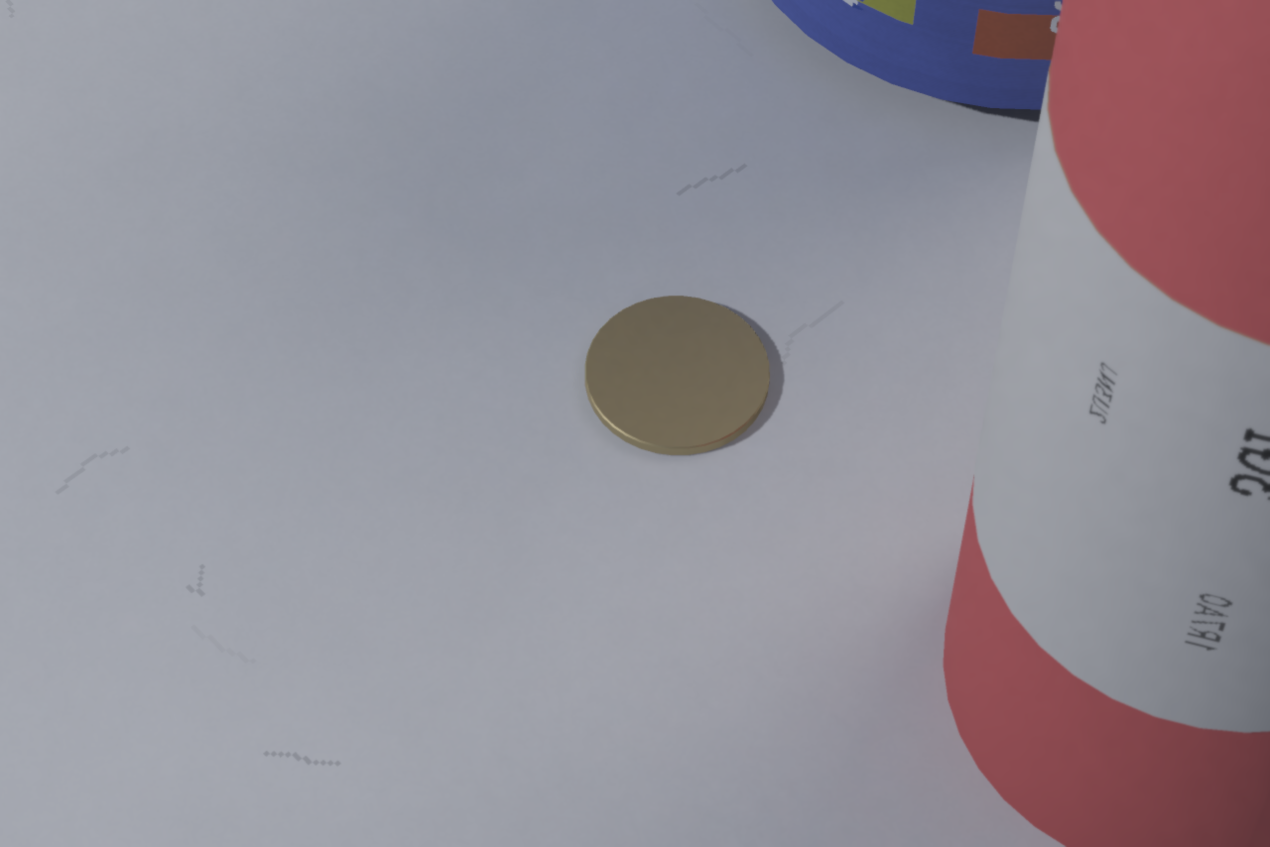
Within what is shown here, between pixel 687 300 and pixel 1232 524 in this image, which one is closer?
pixel 1232 524

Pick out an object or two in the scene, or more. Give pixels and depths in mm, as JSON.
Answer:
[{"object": "coin", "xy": [677, 375], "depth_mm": 439}]

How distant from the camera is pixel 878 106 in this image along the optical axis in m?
0.468

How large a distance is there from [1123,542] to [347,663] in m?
0.117

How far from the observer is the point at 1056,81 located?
316 mm

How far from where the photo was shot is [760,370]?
440mm

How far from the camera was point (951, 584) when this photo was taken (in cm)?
42.4

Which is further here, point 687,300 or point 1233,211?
point 687,300

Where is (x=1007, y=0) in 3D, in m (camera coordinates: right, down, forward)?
(0.051, -0.058, 0.440)

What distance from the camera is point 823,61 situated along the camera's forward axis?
0.472 meters

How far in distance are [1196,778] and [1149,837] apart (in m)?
0.017

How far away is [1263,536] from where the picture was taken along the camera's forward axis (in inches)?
13.07

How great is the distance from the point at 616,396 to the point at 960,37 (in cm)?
7.1

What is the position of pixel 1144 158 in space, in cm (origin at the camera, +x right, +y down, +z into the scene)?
(4.7, -2.5, 29.8)

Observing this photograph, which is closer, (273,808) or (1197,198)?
(1197,198)

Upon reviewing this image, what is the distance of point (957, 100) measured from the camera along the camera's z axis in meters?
0.460

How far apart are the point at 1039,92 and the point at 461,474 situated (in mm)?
100

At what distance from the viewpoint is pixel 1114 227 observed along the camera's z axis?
309mm
